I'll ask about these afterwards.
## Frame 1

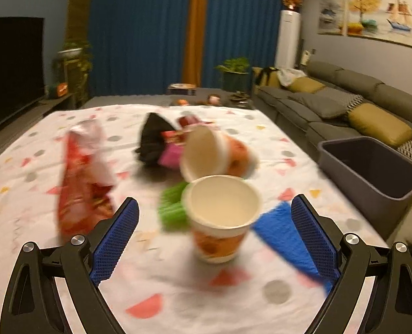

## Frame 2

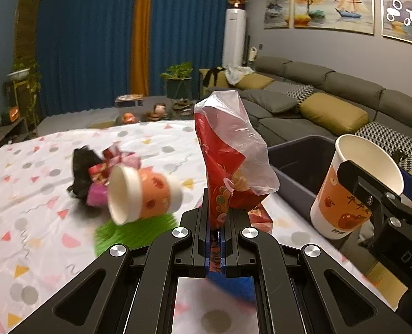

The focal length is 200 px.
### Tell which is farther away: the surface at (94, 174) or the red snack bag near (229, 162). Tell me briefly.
The surface at (94, 174), I'd say.

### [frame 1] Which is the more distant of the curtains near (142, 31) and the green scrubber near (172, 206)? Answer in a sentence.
I'd go with the curtains.

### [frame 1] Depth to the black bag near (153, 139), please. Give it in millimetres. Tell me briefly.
Depth: 318 millimeters.

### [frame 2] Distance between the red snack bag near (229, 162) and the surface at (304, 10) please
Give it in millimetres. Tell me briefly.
Estimated: 2731 millimeters.

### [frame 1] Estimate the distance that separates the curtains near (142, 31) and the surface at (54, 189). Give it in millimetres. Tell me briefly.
Around 3094 millimeters, point to point.

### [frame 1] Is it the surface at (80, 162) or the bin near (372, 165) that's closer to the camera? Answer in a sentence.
The surface at (80, 162) is in front.

